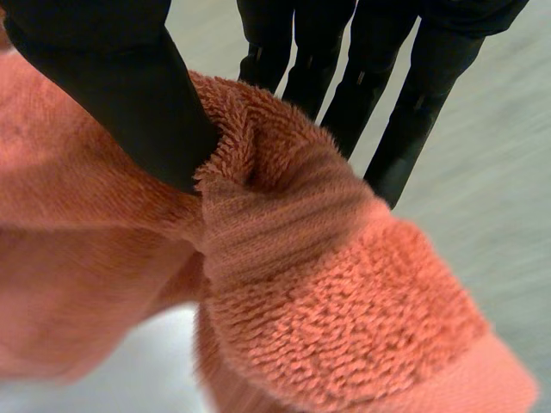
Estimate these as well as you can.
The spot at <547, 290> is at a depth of 16.7 in.
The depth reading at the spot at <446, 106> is 18.6 in.
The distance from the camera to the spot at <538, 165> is 17.0 in.
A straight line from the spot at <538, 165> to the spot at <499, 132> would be 2.4 in long.
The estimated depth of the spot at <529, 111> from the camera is 17.2 in.
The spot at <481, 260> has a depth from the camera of 17.8 in.
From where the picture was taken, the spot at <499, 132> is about 17.7 in away.
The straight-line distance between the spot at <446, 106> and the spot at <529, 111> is 3.9 in.
